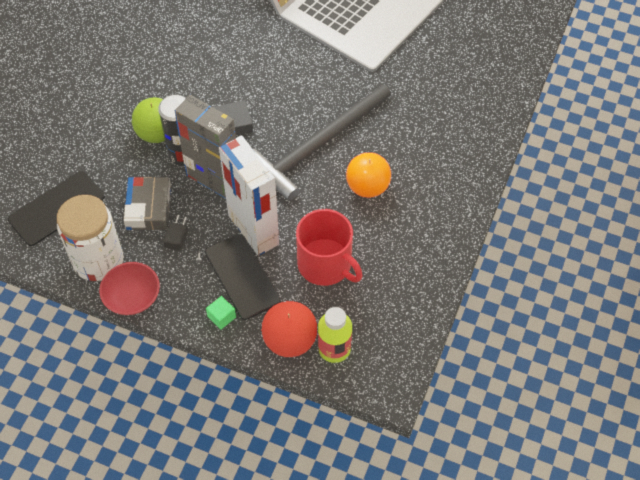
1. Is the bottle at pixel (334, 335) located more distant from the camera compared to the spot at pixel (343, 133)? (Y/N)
N.
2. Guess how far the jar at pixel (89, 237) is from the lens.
About 1.5 meters.
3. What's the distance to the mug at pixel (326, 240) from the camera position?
About 1.7 meters.
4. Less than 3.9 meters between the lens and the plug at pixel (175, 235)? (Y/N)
Y.
